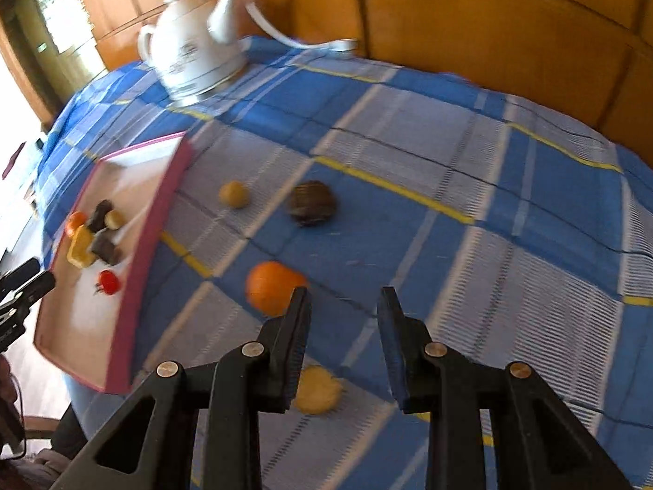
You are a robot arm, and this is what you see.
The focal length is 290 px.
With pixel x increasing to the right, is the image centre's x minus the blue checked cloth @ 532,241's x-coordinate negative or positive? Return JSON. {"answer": "negative"}
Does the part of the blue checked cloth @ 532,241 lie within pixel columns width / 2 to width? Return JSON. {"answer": "yes"}
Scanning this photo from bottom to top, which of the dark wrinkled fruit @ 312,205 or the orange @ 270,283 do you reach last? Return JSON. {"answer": "the dark wrinkled fruit"}
